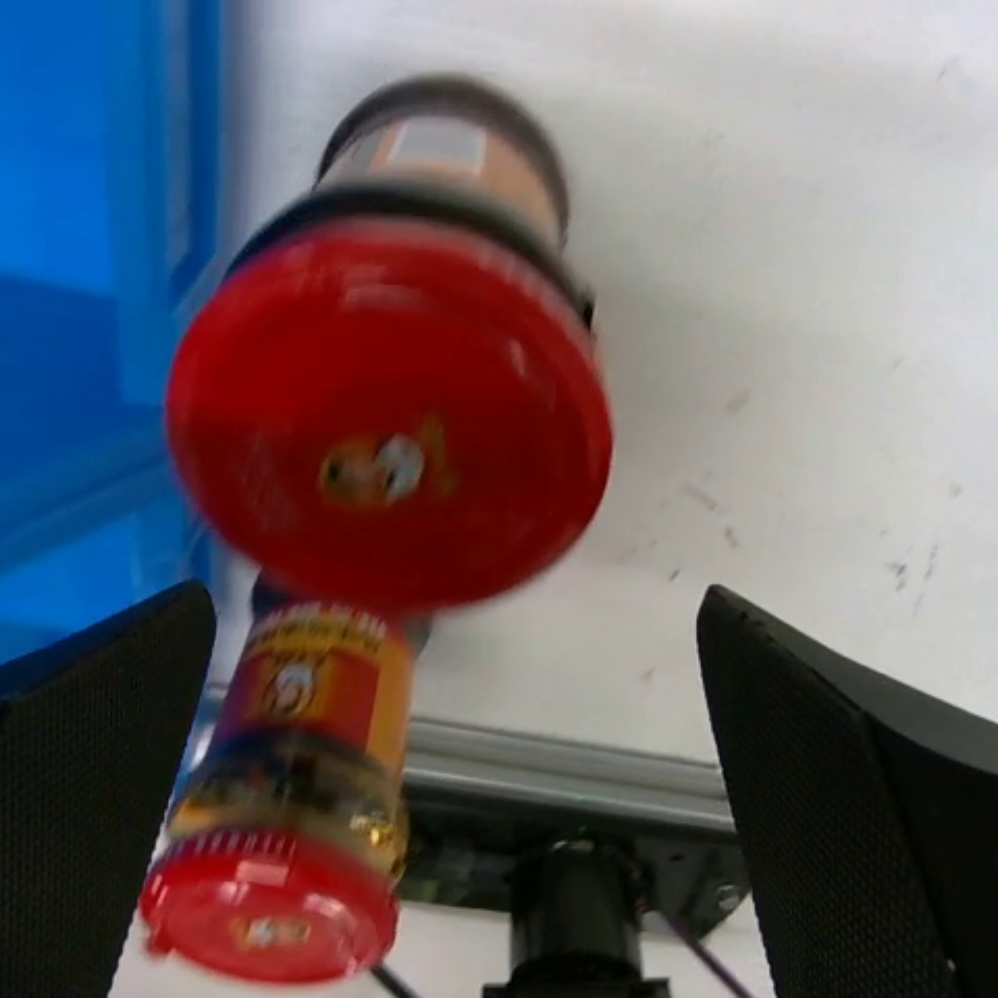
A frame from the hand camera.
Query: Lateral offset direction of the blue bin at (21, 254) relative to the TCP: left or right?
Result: Left.
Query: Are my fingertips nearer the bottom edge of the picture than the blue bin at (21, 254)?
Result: Yes.
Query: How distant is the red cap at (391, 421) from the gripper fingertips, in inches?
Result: 1.8 inches.
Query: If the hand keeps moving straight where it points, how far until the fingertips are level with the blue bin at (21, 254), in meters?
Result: 0.125 meters.
